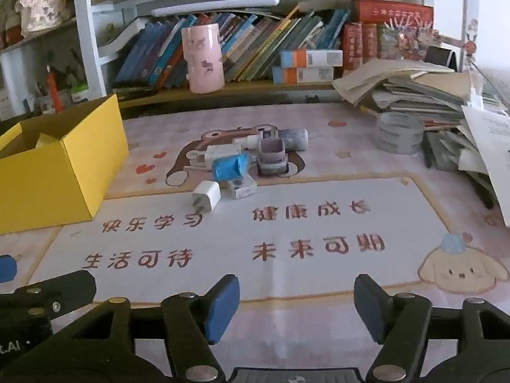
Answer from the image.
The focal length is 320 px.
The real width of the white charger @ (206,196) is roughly 0.035 m.
